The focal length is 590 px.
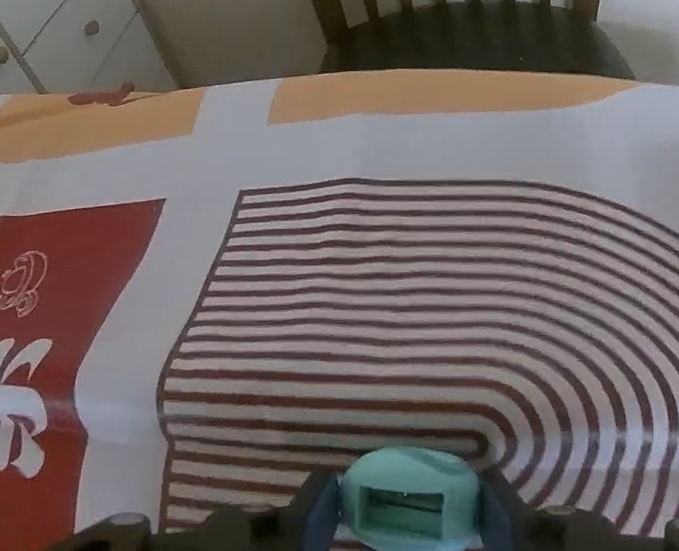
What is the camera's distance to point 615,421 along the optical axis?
0.155 metres

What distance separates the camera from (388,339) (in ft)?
0.626

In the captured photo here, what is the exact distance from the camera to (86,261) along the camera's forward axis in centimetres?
24.6

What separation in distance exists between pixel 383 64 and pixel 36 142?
0.572 meters

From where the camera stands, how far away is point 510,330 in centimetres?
18.2

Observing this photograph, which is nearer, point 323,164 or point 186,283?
point 186,283

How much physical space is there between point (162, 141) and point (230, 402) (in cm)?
15.5

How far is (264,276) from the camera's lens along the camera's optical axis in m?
0.219

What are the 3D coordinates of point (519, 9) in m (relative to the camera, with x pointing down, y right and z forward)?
(-0.416, 0.261, 0.815)

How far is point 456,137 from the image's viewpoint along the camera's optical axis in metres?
0.237

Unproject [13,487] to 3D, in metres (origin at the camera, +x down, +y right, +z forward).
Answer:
(0.078, -0.131, 0.197)

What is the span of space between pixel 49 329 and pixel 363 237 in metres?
0.131

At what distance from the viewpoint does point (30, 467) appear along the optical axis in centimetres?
19.9

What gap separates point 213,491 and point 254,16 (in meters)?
0.931

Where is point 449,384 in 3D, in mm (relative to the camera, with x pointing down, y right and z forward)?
(32, 33, 173)

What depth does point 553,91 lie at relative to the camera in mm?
242

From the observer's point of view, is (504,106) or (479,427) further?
(504,106)

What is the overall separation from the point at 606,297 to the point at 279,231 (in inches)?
4.87

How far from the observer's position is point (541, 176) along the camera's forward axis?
0.217 m

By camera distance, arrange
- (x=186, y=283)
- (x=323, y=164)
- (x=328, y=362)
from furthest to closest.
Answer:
(x=323, y=164)
(x=186, y=283)
(x=328, y=362)

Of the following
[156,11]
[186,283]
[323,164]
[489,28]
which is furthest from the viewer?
[156,11]

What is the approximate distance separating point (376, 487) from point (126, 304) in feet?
0.449

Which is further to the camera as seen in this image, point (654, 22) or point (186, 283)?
point (654, 22)
